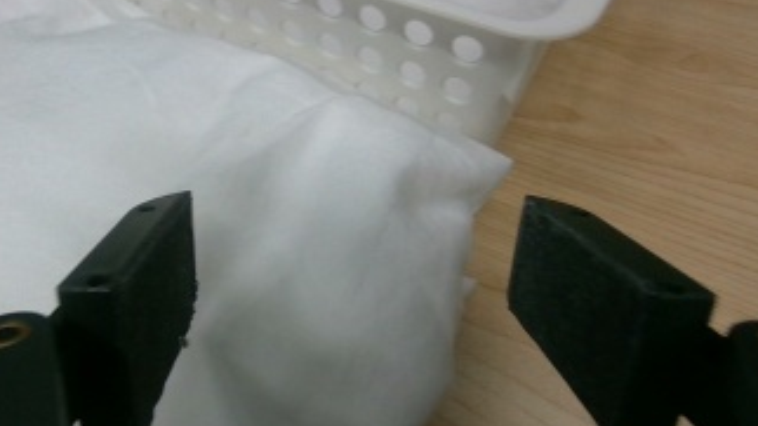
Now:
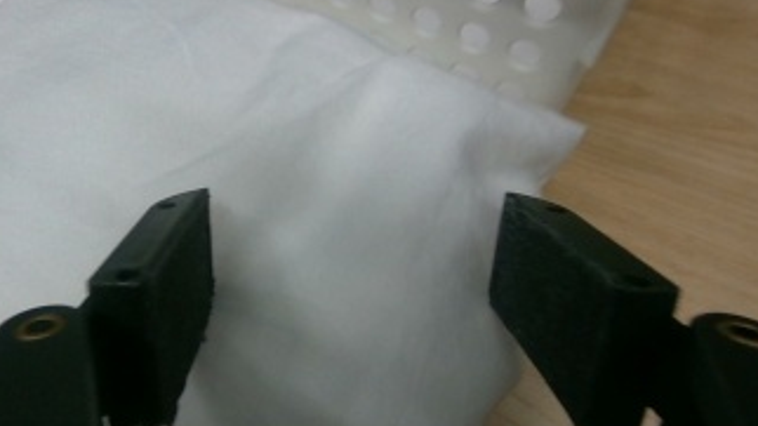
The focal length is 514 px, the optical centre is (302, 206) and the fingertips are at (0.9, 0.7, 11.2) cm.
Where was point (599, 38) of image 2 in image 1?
[517, 78]
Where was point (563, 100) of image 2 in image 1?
[496, 129]
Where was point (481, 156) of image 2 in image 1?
[414, 185]
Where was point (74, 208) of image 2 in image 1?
[41, 240]
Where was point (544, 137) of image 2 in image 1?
[474, 169]
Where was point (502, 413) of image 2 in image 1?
[443, 415]
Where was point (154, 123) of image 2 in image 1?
[117, 159]
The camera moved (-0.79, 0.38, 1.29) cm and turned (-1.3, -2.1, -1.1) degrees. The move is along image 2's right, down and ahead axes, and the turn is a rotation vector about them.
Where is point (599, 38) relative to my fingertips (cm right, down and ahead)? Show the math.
Match in image 1: (517, 78)
Lens distortion: small
Without the rotation = (517, 78) rotated by (1.3, 2.1, 1.1) degrees = (543, 68)
Parallax in x = 543 - 599 = -56 px
Pixels from centre = 543 - 302 = 241 px
Depth = (focal length * move right - pixels from centre * move ahead) / parallax = (514 * (-0.79) - 241 * 1.29) / (-56) = (-406.06 - 310.89) / (-56) = -716.95 / (-56) = 12.8 cm
Right of the camera = (x - centre x) * depth / focal length = (599 - 302) * 12.8 / 514 = 7.4 cm
Down from the camera = (y - centre y) * depth / focal length = (38 - 206) * 12.8 / 514 = -4.2 cm
Offset = (right, down, depth) - fingertips = (7.4, -4.2, 12.8) - (0.9, 0.7, 11.2) = (6.5, -4.9, 1.6) cm
If I closed now, would that point be between the fingertips? no
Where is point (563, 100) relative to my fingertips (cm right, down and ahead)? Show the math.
Match in image 1: (496, 129)
Lens distortion: small
Without the rotation = (496, 129) rotated by (1.3, 2.1, 1.1) degrees = (520, 120)
Parallax in x = 520 - 563 = -43 px
Pixels from centre = 520 - 302 = 218 px
Depth = (focal length * move right - pixels from centre * move ahead) / parallax = (514 * (-0.79) - 218 * 1.29) / (-43) = (-406.06 - 281.22) / (-43) = -687.28 / (-43) = 16.0 cm
Right of the camera = (x - centre x) * depth / focal length = (563 - 302) * 16.0 / 514 = 8.1 cm
Down from the camera = (y - centre y) * depth / focal length = (100 - 206) * 16.0 / 514 = -3.3 cm
Offset = (right, down, depth) - fingertips = (8.1, -3.3, 16.0) - (0.9, 0.7, 11.2) = (7.2, -4.0, 4.8) cm
If I closed now, would that point be between the fingertips? no
